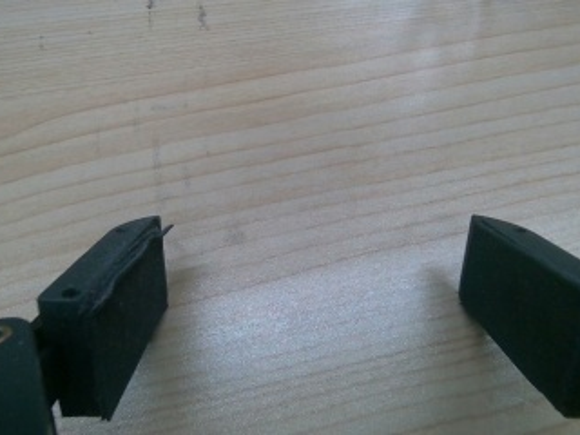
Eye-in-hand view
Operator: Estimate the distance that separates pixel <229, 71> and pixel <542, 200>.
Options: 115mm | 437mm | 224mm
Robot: 115mm
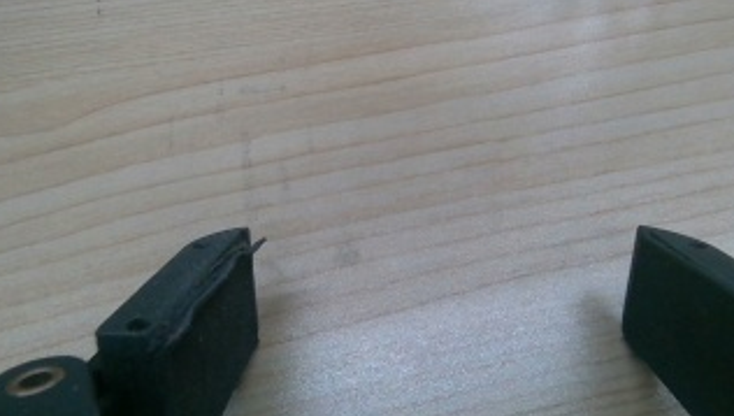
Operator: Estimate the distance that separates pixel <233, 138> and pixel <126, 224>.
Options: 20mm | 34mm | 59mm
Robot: 34mm
